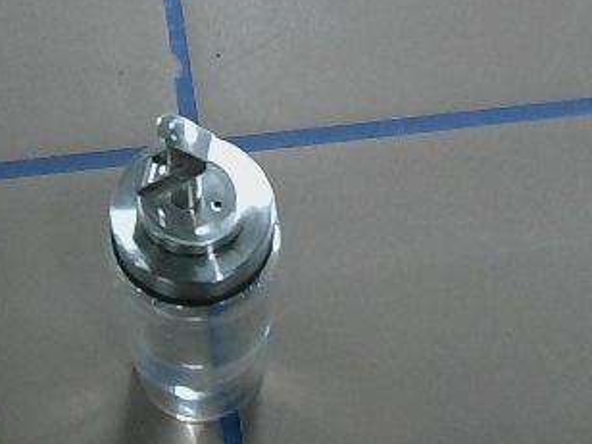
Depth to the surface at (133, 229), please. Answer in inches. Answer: Approximately 10.6 in.
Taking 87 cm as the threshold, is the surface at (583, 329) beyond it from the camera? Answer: no
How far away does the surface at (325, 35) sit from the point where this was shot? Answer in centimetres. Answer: The camera is 50.5 cm from the surface at (325, 35).
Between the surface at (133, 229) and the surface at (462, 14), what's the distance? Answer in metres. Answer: Around 0.319 m.
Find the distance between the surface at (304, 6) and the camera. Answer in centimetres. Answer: About 51.2 cm.
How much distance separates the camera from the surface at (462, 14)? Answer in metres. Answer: The depth is 0.522 m.
